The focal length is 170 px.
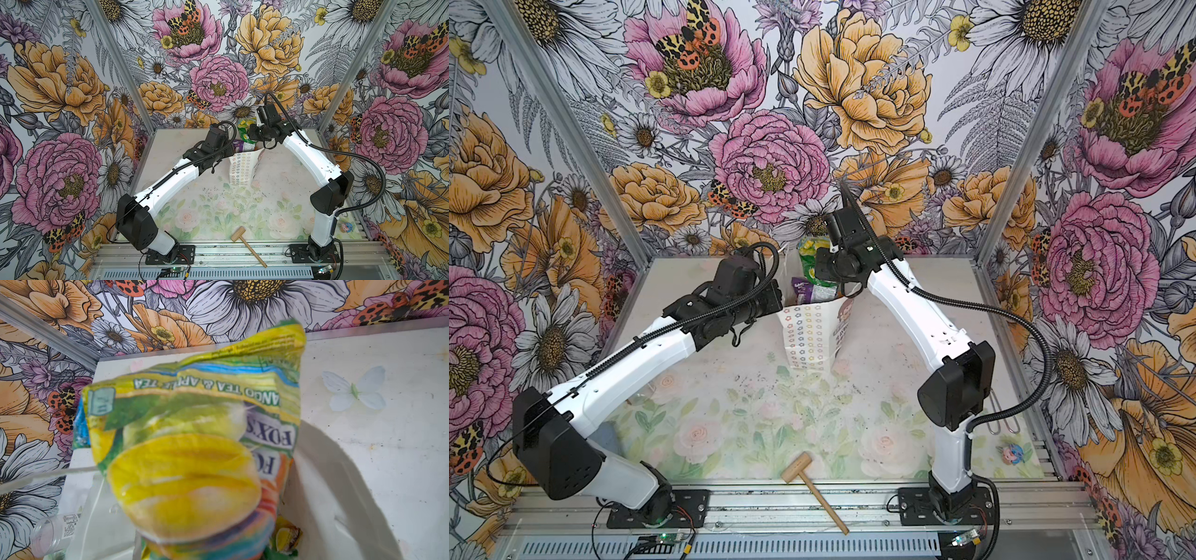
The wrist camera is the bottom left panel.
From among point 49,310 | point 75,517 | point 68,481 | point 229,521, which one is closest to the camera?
point 229,521

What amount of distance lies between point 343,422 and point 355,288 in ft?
0.724

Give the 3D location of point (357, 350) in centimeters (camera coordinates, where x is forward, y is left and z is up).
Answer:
(35.2, -26.7, 13.1)

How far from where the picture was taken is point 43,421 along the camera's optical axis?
504mm

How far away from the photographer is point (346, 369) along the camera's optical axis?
34.9cm

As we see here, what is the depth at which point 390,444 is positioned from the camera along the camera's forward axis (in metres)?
0.295

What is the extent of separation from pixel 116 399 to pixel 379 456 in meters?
0.393

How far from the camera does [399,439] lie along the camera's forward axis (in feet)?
0.963

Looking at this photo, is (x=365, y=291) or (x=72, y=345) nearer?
(x=365, y=291)

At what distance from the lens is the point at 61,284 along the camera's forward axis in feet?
1.203

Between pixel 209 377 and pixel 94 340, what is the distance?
2.185ft

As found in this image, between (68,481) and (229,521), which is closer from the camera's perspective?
(229,521)

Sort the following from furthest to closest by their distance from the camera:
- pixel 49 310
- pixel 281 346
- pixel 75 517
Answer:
pixel 49 310, pixel 75 517, pixel 281 346

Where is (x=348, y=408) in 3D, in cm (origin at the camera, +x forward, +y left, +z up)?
(32.8, -23.7, 2.0)

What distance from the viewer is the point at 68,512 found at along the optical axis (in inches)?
18.54

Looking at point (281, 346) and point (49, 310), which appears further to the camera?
point (49, 310)

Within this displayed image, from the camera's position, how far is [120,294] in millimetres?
373

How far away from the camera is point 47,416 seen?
51.2 cm

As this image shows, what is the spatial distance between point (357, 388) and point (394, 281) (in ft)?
0.532

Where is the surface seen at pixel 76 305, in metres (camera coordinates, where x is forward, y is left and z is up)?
(0.416, 0.368, 0.266)

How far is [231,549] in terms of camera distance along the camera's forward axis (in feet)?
0.197

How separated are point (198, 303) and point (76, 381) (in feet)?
1.762

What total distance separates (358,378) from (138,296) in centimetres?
48.4
